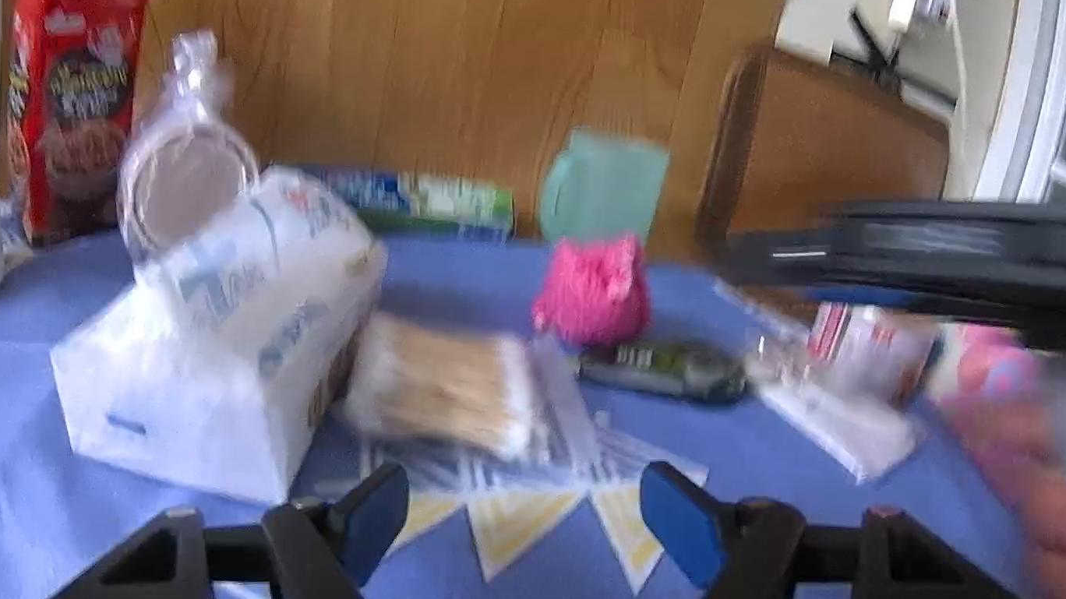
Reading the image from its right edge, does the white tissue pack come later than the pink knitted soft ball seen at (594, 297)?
yes
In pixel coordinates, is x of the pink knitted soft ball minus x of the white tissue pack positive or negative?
positive
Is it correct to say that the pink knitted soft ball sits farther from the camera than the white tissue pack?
yes
